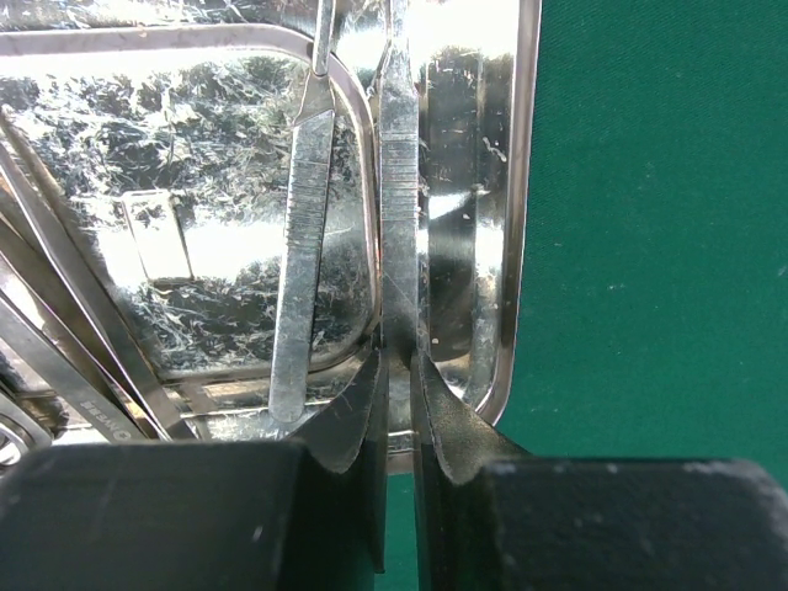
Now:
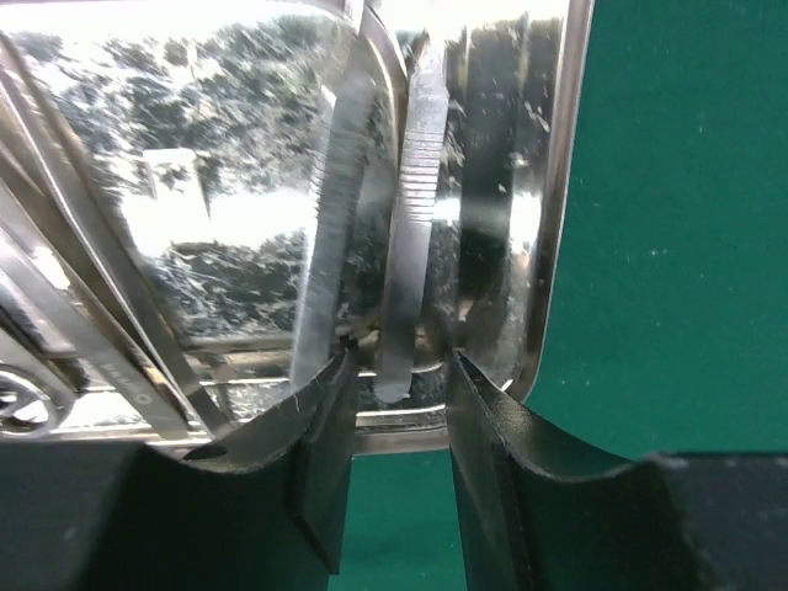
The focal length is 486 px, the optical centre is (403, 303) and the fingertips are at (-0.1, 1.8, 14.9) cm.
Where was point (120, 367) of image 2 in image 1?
[98, 404]
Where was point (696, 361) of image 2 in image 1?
[655, 386]
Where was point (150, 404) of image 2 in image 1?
[130, 440]
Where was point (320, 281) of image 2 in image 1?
[294, 306]
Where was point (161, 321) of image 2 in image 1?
[140, 356]
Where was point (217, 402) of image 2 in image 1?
[196, 433]
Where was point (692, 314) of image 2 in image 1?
[649, 343]
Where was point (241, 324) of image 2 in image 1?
[219, 355]
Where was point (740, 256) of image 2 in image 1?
[690, 289]
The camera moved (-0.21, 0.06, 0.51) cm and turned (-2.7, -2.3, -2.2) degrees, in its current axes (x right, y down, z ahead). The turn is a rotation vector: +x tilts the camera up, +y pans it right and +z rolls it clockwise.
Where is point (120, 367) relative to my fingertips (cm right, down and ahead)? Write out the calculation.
Match in image 1: (98, 404)
Lens distortion: small
Without the rotation = (98, 404) rotated by (2.7, 2.3, 2.2) degrees = (124, 367)
Disparity in x = 124 - 120 = 4 px, too small to triangulate
Estimated depth ~ 13.5 cm
Right of the camera = (x - centre x) * depth / focal length = (120 - 403) * 13.5 / 486 = -7.9 cm
Down from the camera = (y - centre y) * depth / focal length = (367 - 303) * 13.5 / 486 = 1.8 cm
Offset = (right, down, depth) - fingertips = (-7.9, 1.8, 13.5) - (-0.1, 1.8, 14.9) = (-7.8, 0.0, -1.4) cm
Between the fingers? no
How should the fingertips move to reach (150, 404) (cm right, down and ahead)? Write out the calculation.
Match in image 1: (130, 440)
Lens distortion: small
Without the rotation = (130, 440) rotated by (2.7, 2.3, 2.2) degrees = (154, 403)
Disparity in x = 154 - 150 = 4 px, too small to triangulate
Estimated depth ~ 14.6 cm
Right of the camera = (x - centre x) * depth / focal length = (150 - 403) * 14.6 / 486 = -7.6 cm
Down from the camera = (y - centre y) * depth / focal length = (404 - 303) * 14.6 / 486 = 3.0 cm
Offset = (right, down, depth) - fingertips = (-7.6, 3.0, 14.6) - (-0.1, 1.8, 14.9) = (-7.5, 1.2, -0.3) cm
Between the fingers? no
